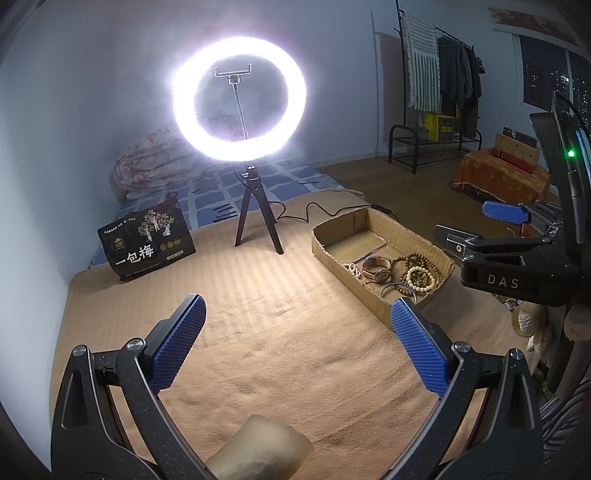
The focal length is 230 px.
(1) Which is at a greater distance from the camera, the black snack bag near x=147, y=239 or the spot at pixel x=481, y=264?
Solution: the black snack bag near x=147, y=239
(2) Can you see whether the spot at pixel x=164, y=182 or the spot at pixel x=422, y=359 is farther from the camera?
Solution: the spot at pixel x=164, y=182
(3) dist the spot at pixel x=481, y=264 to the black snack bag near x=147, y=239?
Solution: 0.597 m
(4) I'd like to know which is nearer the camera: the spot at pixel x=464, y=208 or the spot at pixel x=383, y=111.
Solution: the spot at pixel x=464, y=208
